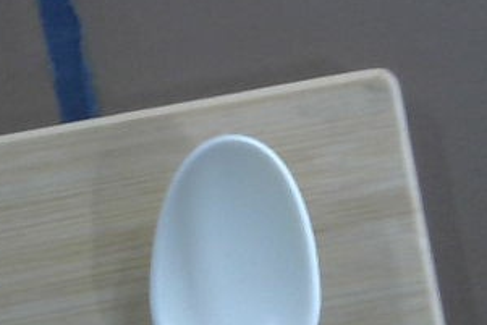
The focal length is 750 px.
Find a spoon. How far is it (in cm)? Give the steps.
Pixel: (237, 282)
Edges: (152, 320), (319, 320)
Apparent size = 319 - 152 = 167 px
Physical size ~ 3.4 cm
Depth = focal length * physical size / apparent size = 750 * 3.4 / 167 = 15.3 cm
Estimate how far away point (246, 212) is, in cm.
15.7
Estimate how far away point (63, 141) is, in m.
0.17
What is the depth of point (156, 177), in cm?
17.4
